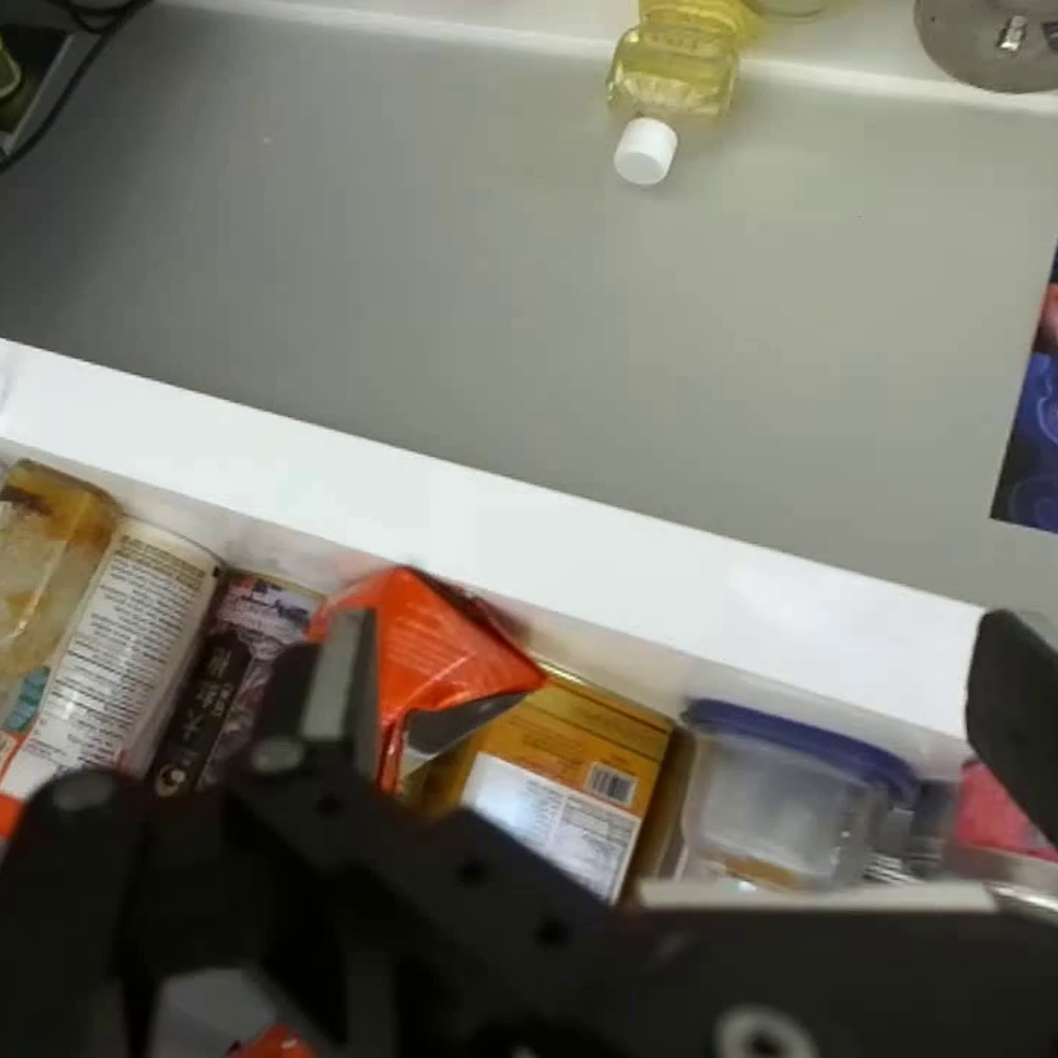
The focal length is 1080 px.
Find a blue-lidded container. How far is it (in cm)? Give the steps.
Position in the image: (794, 788)
Edges: (688, 787), (889, 808)
Size in the image = sqrt((889 - 688)^2 + (808 - 787)^2) = 202 px
Actual size ≈ 6.7 cm
Depth = focal length * actual size / size in the image = 1080 * 6.7 / 202 = 35.8 cm
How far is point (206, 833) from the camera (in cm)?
11.1
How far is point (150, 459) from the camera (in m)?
0.40
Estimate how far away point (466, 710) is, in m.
0.37
